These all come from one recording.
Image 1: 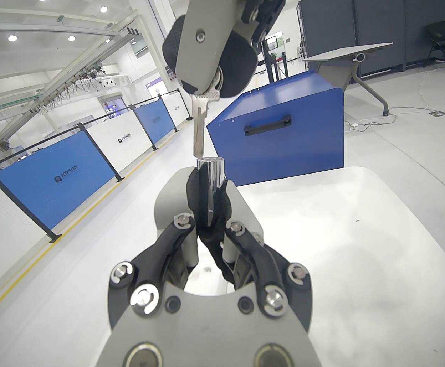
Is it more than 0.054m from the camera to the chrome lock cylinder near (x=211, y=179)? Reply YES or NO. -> YES
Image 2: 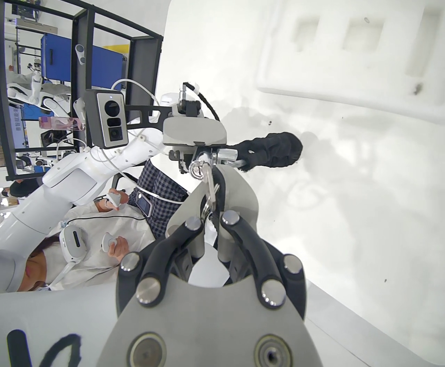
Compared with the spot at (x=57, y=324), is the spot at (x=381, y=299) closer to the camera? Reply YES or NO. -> NO
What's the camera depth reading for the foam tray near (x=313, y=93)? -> About 0.28m
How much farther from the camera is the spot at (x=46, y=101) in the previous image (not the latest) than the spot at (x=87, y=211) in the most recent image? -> 3.44m
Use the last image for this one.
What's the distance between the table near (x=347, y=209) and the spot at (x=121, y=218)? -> About 0.90m
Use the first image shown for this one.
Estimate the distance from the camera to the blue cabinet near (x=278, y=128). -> About 0.54m
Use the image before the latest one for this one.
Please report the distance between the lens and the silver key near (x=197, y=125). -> About 0.12m
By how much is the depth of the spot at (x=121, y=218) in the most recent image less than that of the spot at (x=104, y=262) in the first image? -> 0.59m
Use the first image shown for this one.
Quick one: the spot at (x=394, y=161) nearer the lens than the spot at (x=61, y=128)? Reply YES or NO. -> YES
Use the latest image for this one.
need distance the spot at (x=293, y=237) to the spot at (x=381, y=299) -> About 0.19m
